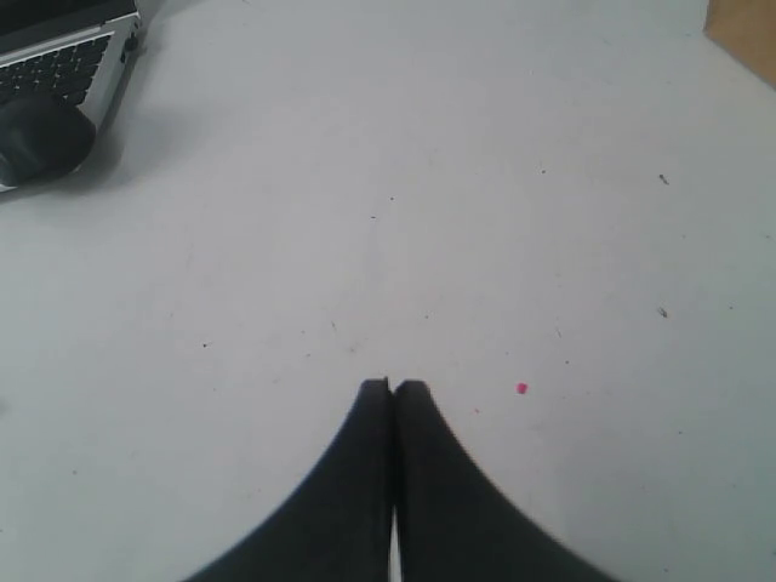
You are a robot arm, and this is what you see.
Along the tool's pointing axis, how far past the tip is the black mouse?
292 mm.
Sideways distance, fingertips to the black mouse?
221 mm to the left.
Relative to the gripper, where exactly is the bag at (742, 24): left/right, above/below, ahead/behind?
168 mm to the right / 78 mm up / 208 mm forward.
